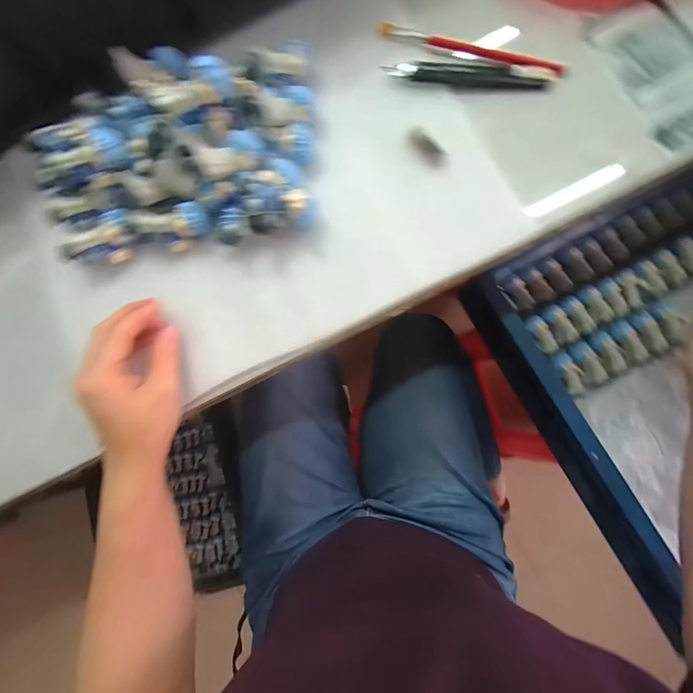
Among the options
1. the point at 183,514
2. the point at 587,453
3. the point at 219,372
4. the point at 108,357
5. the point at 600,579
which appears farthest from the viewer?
the point at 183,514

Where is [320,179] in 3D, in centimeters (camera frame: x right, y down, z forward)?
(-2.3, -14.3, 28.7)

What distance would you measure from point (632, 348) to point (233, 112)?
54.8cm

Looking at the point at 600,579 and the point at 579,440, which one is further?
the point at 600,579

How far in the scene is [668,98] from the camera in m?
0.281

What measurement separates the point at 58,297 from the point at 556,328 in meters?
0.581

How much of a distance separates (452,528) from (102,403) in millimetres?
382

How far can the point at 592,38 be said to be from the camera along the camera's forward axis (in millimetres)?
295

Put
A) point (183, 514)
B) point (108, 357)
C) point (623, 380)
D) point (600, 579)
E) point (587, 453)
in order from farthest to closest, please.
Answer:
point (183, 514)
point (600, 579)
point (623, 380)
point (587, 453)
point (108, 357)

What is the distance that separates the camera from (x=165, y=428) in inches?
9.90

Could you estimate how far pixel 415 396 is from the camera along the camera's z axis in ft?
1.489

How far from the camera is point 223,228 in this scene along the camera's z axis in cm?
27.7

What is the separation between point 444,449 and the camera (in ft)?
1.398

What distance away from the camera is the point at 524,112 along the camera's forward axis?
0.295 metres

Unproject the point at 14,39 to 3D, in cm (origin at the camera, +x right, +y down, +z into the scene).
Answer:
(-27.8, -25.7, 28.1)

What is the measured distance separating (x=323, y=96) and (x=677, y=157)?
0.299 metres

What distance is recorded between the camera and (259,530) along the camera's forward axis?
410mm

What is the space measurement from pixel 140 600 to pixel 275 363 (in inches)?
8.04

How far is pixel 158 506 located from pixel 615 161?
18.06 inches

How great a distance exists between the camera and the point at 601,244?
0.483 meters

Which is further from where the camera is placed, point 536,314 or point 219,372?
point 536,314

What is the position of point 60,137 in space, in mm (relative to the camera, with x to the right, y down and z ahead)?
(-235, -171, 275)

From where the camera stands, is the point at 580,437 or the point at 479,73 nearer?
the point at 479,73
